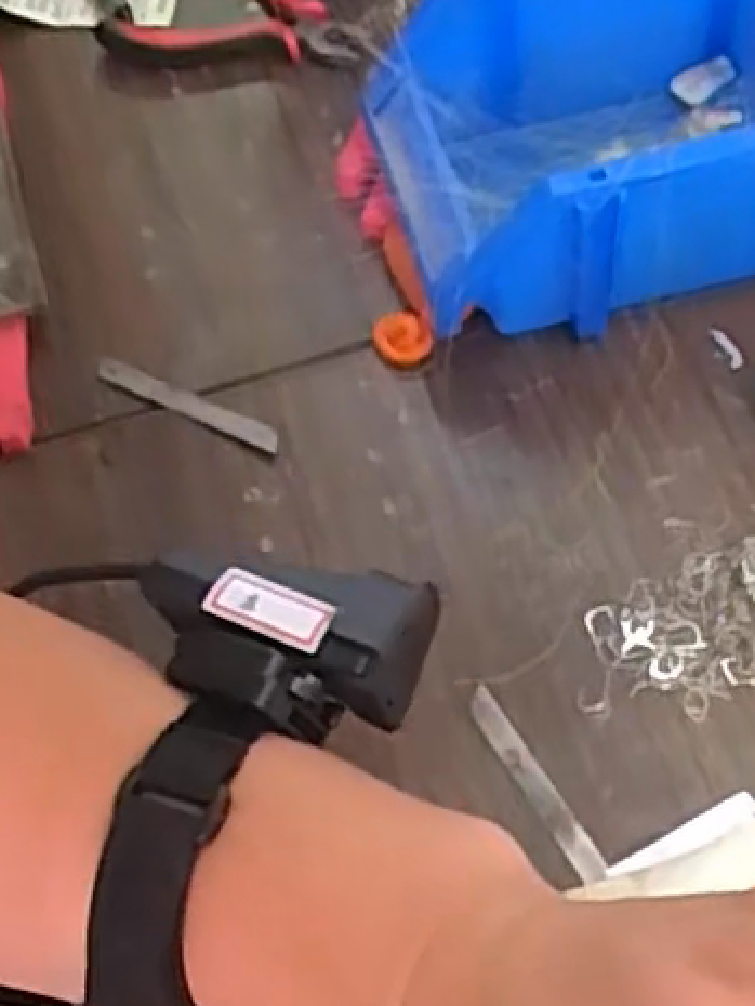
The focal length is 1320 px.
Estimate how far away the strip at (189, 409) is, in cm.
47.5
